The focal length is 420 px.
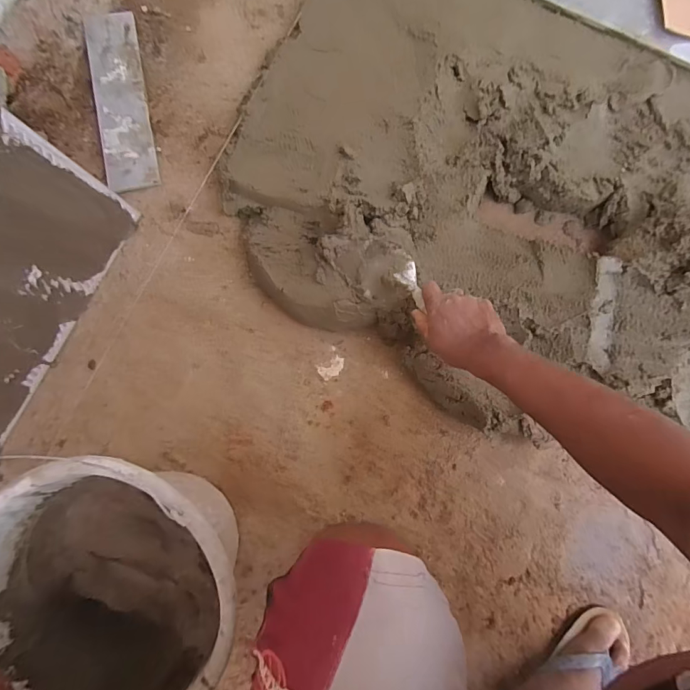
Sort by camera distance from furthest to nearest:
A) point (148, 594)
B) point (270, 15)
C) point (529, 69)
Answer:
point (270, 15) → point (529, 69) → point (148, 594)

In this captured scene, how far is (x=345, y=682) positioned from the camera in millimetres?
228

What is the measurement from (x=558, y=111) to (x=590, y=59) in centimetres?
10.5

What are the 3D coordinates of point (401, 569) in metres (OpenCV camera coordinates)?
(0.033, 0.132, 0.248)

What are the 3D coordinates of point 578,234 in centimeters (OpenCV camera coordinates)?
(38.3, -18.1, 67.8)

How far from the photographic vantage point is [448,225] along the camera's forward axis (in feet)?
2.090

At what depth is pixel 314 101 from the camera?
0.660m

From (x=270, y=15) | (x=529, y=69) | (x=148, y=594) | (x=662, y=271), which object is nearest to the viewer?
(x=148, y=594)

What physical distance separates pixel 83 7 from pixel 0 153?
0.431 meters

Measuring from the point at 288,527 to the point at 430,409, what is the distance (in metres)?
0.276

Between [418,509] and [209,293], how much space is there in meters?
0.464

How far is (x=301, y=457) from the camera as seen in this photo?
646 millimetres

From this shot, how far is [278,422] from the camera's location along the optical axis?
0.651 meters

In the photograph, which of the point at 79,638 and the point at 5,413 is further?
the point at 5,413

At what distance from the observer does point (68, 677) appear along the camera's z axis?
48.2 cm

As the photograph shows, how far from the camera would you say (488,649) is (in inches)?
23.69

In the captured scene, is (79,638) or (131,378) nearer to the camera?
(79,638)

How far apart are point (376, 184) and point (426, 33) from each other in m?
0.260

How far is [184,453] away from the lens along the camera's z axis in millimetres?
649

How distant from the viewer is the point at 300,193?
647mm

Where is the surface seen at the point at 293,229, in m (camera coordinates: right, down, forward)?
(-0.077, -0.176, 0.648)

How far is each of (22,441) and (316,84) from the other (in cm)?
69.7

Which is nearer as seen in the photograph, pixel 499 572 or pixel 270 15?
pixel 499 572
